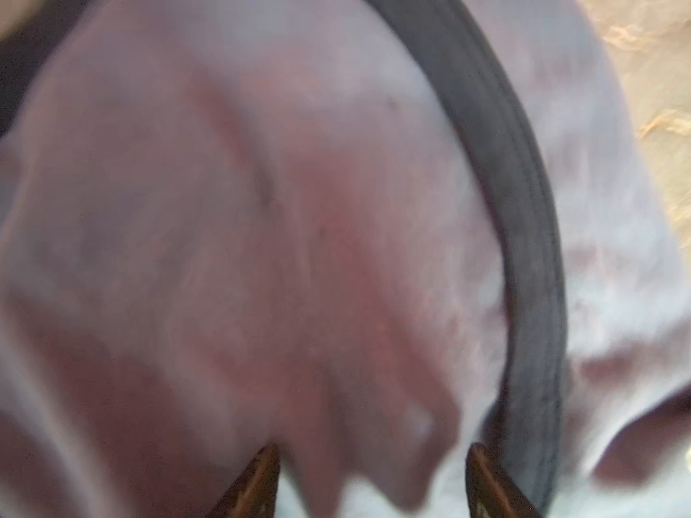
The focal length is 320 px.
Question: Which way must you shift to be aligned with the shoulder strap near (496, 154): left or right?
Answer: Right.

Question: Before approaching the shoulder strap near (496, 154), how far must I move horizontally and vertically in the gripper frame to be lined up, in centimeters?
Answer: Right by 3.8 cm; up by 7.6 cm.

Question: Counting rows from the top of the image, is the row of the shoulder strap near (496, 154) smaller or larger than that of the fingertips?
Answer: Smaller.

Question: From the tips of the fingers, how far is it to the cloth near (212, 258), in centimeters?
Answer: 7.3 cm.

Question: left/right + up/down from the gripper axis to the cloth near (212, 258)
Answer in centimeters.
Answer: Left by 4.6 cm; up by 5.2 cm.

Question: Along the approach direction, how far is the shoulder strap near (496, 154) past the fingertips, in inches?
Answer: 1.7 in.

